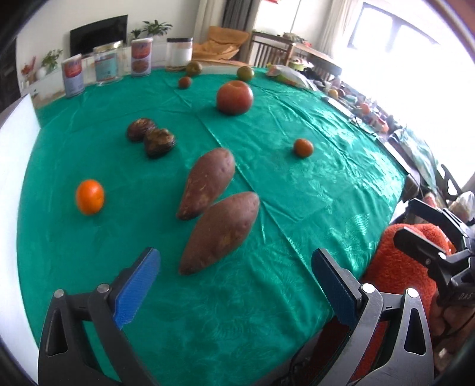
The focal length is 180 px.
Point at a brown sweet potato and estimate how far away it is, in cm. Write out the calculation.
Location: (225, 225)
Opposite edges: (204, 213), (230, 252)
Span in the image = sqrt((230 - 204)^2 + (252 - 213)^2) = 47 px
Real span ≈ 3.6 cm
Depth = focal length * real span / span in the image = 180 * 3.6 / 47 = 13.8 cm
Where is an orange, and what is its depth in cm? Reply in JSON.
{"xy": [89, 193], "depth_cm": 13.2}
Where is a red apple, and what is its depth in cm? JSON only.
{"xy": [234, 98], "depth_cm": 27.3}
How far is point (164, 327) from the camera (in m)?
0.106
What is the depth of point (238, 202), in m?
0.145
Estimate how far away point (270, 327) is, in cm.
12.0
